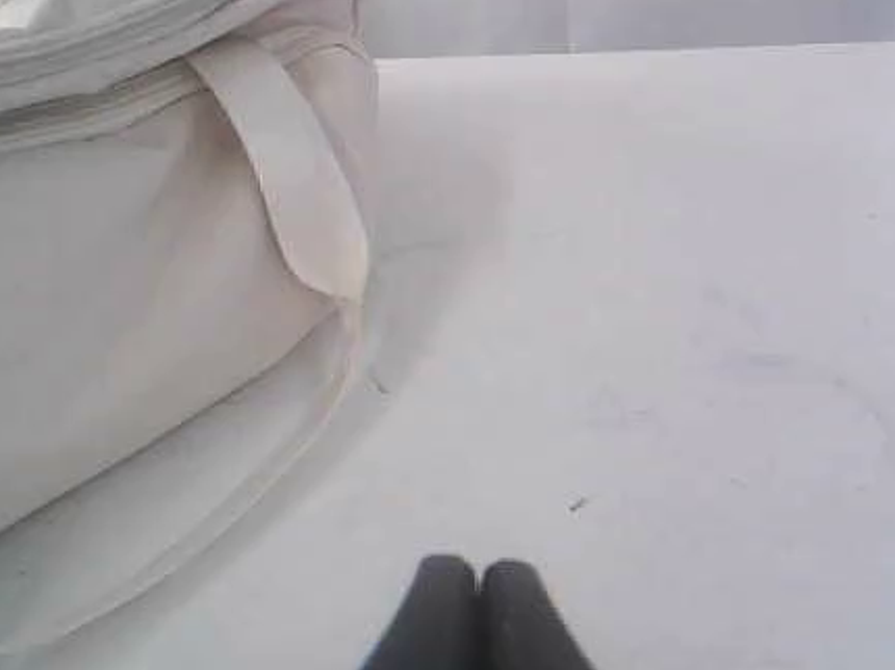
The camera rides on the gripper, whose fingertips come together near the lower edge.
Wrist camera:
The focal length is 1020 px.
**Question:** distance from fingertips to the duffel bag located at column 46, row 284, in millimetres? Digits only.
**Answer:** 269

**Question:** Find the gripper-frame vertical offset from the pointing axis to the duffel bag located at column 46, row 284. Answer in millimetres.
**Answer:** down: 22

